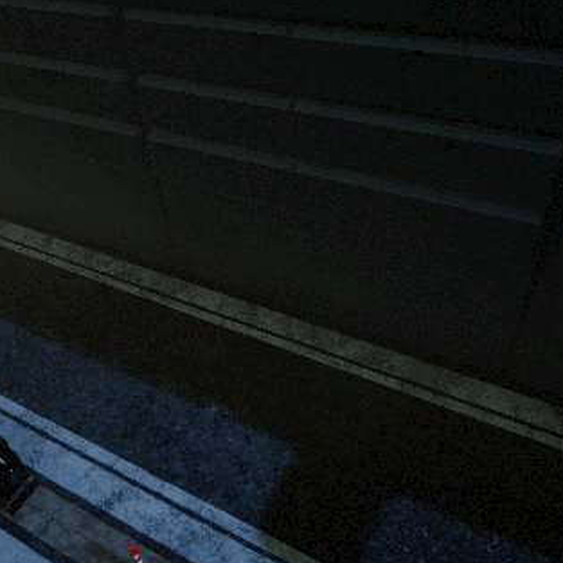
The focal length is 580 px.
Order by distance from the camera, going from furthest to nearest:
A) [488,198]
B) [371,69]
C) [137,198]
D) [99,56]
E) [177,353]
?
[137,198] > [177,353] > [99,56] > [488,198] > [371,69]

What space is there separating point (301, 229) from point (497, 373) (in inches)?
144

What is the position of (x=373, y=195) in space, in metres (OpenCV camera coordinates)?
(1.19, -1.16, 7.67)

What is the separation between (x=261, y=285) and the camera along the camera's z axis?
10.2 meters

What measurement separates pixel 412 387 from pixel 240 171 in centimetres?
417

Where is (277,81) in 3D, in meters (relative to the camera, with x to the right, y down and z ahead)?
(-0.06, -2.55, 7.19)

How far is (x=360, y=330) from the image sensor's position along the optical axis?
9.87 m

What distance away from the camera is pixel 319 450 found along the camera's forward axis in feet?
27.0

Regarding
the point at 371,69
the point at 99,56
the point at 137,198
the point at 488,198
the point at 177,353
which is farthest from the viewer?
the point at 137,198

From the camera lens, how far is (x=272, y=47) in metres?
6.92

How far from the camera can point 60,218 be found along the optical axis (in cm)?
1184

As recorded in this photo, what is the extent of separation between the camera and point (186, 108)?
26.7 ft

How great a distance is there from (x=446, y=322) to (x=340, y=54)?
14.1 feet

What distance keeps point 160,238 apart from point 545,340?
6589 millimetres

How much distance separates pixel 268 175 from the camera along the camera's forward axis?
27.1 ft

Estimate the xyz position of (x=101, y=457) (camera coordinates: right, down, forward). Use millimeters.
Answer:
(-2595, 2503, 8229)

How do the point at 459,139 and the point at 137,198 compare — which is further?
the point at 137,198

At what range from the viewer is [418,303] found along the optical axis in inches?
347

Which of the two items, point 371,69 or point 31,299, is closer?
point 371,69

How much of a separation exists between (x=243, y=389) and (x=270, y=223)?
2.63m

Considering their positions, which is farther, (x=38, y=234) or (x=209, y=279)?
(x=38, y=234)

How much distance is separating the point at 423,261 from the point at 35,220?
8.56 m

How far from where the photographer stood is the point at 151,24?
24.5 ft
